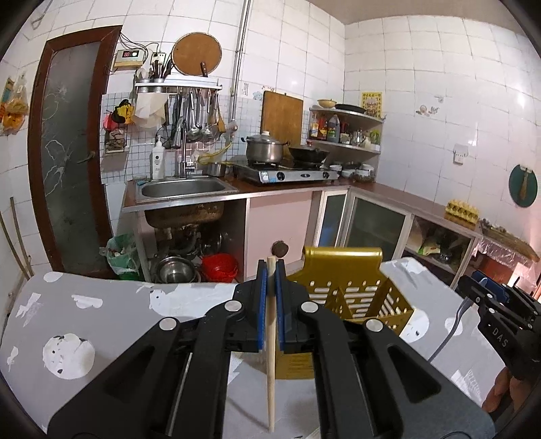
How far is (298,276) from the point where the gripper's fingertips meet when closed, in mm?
120

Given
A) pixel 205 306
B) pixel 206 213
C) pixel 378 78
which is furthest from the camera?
pixel 378 78

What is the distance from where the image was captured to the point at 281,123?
165.7 centimetres

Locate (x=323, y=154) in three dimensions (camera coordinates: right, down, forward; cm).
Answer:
(39.3, -45.0, 148.3)

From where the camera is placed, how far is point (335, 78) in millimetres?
1866

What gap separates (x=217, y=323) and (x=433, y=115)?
2107 mm

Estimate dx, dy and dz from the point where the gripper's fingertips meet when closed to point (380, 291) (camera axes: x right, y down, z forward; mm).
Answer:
(153, 72, 118)

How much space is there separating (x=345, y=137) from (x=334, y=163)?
1.296 feet

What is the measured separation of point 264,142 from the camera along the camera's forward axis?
1.225m

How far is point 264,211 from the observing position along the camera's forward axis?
1210mm

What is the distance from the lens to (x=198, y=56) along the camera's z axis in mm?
1067

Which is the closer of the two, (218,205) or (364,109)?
(218,205)

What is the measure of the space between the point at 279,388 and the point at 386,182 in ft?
6.707

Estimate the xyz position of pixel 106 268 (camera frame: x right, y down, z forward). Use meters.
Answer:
(-1.236, 0.404, 1.179)

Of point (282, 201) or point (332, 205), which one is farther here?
point (332, 205)

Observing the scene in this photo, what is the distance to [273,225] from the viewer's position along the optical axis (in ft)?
4.267

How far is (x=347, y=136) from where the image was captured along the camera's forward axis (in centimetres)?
177.8

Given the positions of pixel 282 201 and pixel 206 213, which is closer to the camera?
pixel 206 213

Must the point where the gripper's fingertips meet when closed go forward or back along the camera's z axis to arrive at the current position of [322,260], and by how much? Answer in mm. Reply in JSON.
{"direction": "forward", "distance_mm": 103}

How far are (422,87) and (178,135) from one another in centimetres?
205.8

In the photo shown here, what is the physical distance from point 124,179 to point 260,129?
1.092 meters

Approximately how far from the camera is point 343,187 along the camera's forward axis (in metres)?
1.528

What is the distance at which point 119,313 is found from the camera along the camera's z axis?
25.8 cm

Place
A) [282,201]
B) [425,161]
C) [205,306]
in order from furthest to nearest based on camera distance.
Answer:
[425,161]
[282,201]
[205,306]

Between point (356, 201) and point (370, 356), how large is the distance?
1628 mm

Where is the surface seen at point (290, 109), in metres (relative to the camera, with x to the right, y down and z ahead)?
(0.177, -0.926, 1.660)

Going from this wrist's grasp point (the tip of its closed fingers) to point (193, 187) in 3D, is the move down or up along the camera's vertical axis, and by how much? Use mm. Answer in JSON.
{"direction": "up", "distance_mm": 194}
